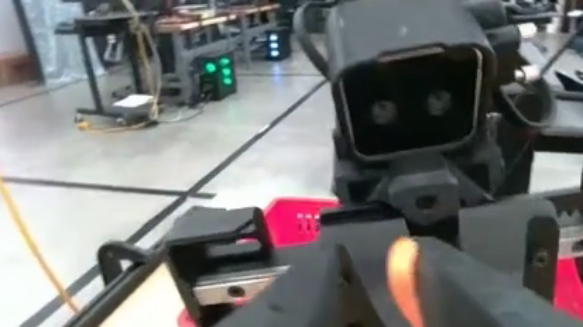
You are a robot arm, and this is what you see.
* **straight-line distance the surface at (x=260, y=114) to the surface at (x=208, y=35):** 1.6 metres
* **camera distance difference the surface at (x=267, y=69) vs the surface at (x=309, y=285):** 6.1 metres
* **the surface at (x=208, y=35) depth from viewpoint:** 5.4 metres
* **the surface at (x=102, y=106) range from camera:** 4.5 metres
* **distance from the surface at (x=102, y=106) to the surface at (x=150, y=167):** 1.5 metres
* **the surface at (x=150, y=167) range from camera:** 3.4 metres
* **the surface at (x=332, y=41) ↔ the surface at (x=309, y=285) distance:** 0.1 metres
